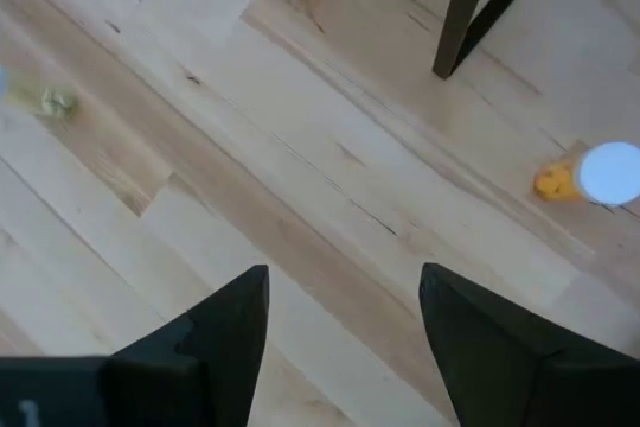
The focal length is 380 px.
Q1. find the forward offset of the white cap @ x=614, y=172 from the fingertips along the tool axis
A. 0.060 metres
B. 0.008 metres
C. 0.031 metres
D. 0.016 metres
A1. A. 0.060 metres

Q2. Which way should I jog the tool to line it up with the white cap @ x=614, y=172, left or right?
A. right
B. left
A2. A. right

